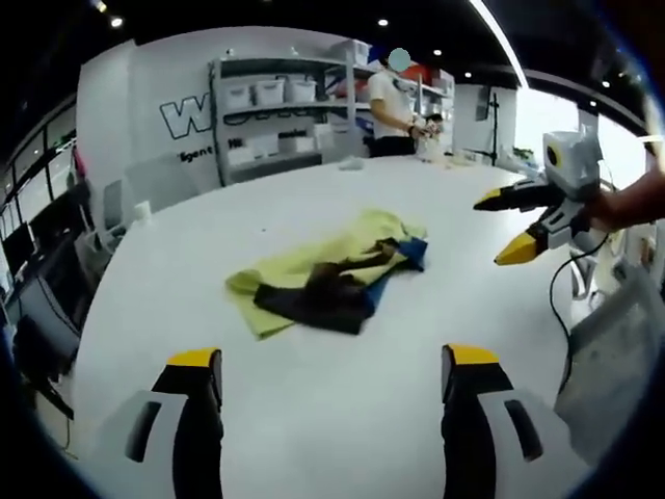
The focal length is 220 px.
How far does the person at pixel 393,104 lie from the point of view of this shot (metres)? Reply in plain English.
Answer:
1.343m from the camera.
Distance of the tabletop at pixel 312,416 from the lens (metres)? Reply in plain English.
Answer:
Close to 0.157m.
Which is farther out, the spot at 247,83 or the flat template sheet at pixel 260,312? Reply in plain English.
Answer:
The spot at 247,83 sits farther back.
